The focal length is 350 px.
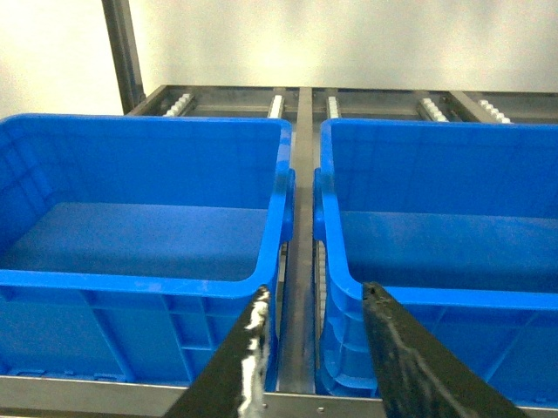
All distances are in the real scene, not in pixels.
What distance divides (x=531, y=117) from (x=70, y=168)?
4.147 feet

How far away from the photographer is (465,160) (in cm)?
51.6

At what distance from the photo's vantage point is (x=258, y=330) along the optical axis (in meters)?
0.079

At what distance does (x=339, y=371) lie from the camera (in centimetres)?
33.0

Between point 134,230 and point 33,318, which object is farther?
point 134,230

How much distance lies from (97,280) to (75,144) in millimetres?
370

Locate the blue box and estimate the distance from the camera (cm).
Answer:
(437,300), 24.1 cm

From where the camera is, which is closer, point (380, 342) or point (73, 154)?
point (380, 342)

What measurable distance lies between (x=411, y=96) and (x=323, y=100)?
10.68 inches

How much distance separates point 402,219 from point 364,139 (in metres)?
0.151

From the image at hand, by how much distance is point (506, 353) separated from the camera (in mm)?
281

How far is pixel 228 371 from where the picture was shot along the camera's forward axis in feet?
0.220

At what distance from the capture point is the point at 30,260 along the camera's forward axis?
1.643 ft

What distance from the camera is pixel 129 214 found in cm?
57.8

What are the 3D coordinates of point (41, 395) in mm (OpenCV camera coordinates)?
(-253, 184, 360)

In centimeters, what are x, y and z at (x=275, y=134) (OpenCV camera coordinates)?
(-1.8, -11.9, 50.0)

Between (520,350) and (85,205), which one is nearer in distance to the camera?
(520,350)

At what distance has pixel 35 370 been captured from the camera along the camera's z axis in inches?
14.07
